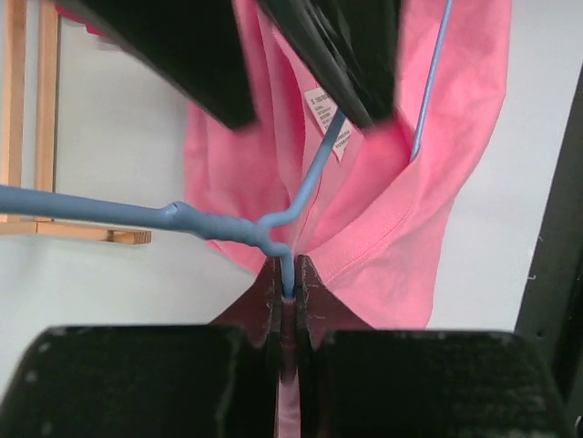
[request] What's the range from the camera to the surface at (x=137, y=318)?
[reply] 35.6 centimetres
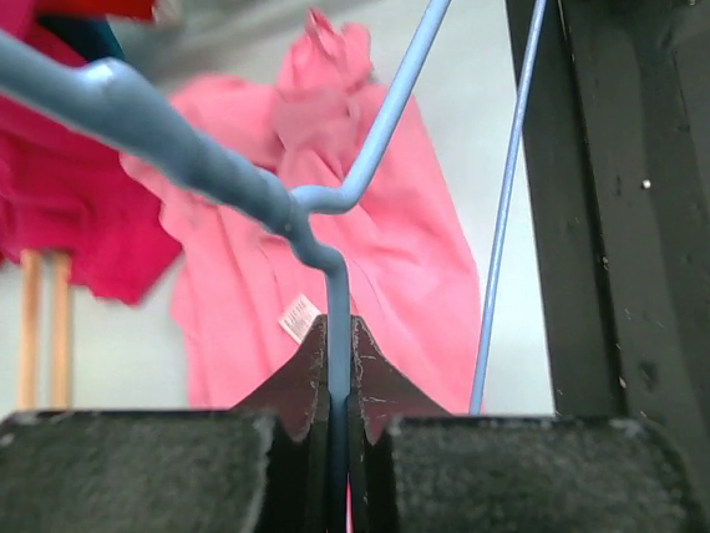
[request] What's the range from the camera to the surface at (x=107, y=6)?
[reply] 45.6 centimetres
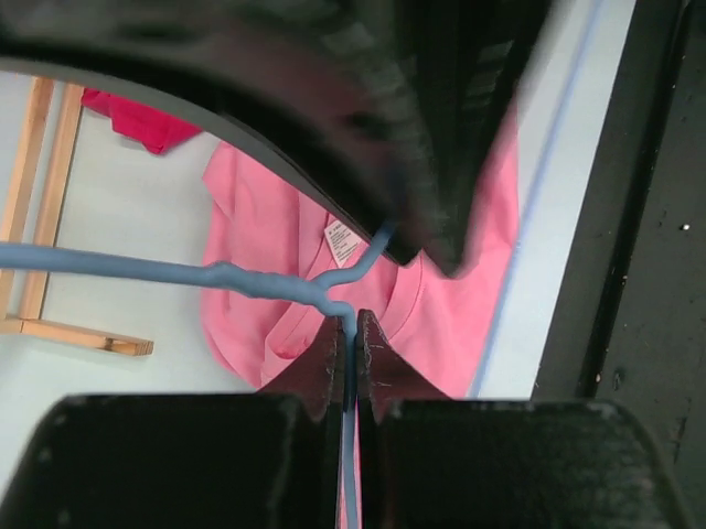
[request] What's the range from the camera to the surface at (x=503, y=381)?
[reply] 33.5 centimetres
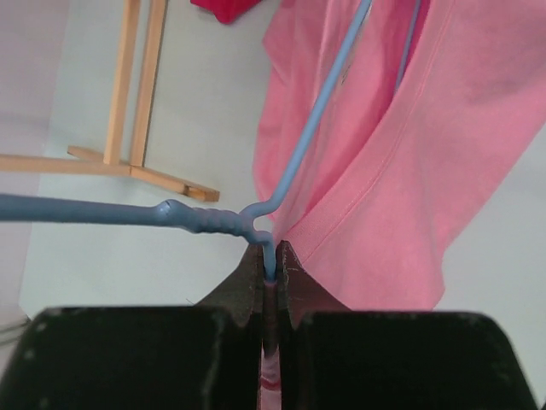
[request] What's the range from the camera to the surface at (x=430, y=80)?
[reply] 25.8 centimetres
